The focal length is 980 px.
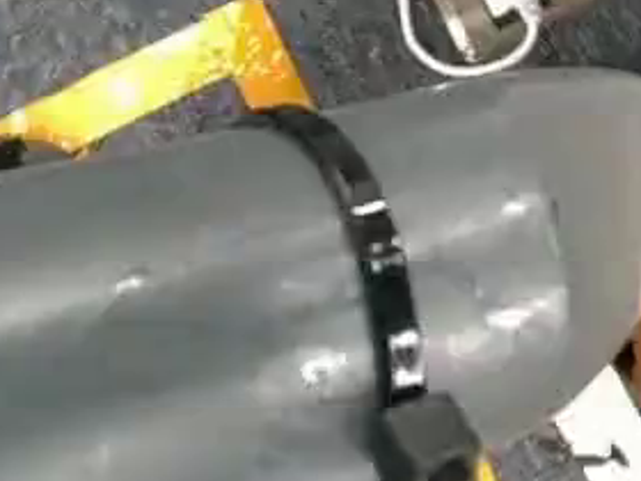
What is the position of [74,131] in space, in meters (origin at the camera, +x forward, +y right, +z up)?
(0.720, -0.182, 0.081)

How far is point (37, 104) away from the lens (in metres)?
0.713

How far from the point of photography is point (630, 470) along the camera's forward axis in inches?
28.35

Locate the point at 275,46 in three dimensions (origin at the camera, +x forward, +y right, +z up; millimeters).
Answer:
(742, -34, 148)

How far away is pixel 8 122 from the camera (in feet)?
2.331

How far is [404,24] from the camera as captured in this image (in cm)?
75.4

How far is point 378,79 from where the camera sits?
0.758 metres

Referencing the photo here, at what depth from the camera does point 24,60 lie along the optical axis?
0.707 meters

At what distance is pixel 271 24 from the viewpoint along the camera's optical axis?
0.739 m

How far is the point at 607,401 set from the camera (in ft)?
2.252

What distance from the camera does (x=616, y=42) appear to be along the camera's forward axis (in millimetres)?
786
